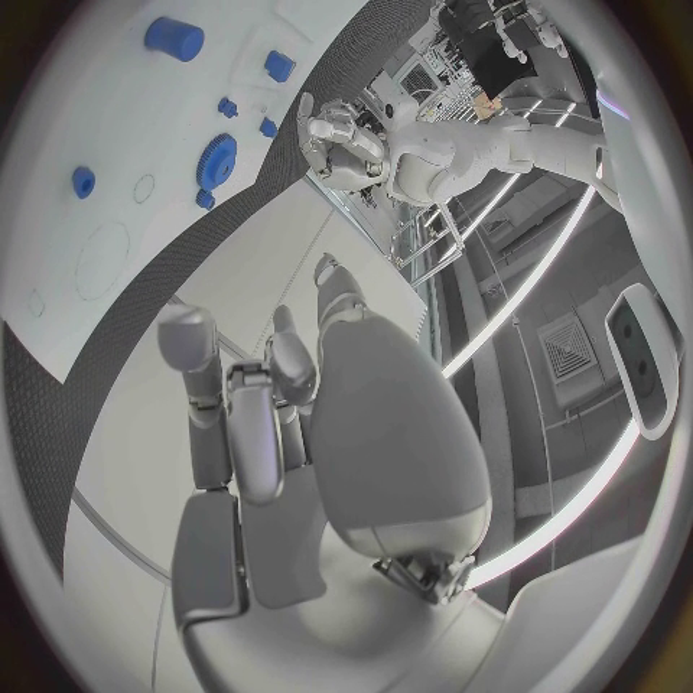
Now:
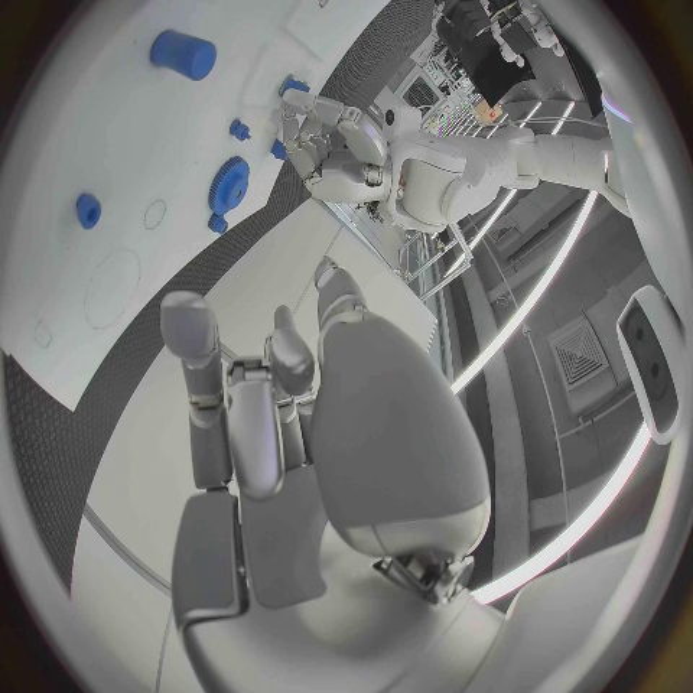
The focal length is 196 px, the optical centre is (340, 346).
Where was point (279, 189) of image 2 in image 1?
[268, 168]
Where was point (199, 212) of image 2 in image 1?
[187, 188]
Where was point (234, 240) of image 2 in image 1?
[222, 217]
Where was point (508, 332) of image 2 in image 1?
[498, 323]
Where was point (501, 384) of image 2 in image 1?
[489, 374]
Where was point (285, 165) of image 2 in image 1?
[274, 144]
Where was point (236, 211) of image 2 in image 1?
[223, 187]
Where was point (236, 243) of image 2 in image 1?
[223, 220]
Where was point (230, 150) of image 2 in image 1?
[218, 127]
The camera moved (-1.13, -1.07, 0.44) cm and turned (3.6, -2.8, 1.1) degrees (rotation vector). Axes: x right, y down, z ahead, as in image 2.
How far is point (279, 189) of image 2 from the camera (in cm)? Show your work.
In image 1: (268, 168)
Lens distortion: too large to triangulate
Estimated depth ≈ 36.2 cm
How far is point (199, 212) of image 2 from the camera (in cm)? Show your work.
In image 1: (187, 188)
Lens distortion: too large to triangulate
Estimated depth ≈ 17.1 cm
